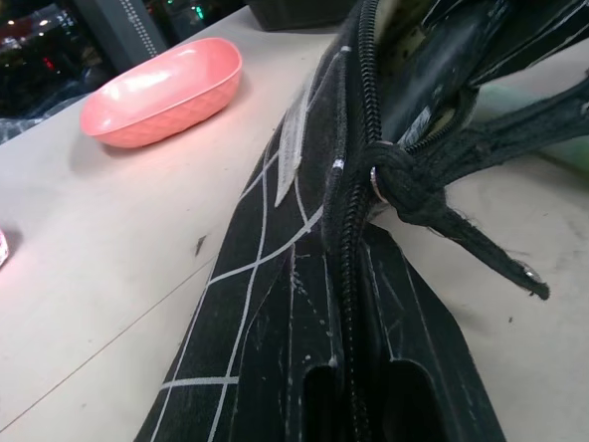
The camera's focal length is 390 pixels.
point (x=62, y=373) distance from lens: 18.3 cm
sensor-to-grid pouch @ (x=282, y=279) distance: 7.2 cm
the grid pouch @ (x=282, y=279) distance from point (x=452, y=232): 3.6 cm
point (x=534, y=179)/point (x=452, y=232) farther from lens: Point (x=534, y=179)
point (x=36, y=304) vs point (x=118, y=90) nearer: Point (x=36, y=304)
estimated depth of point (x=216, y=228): 22.6 cm
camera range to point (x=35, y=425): 16.6 cm
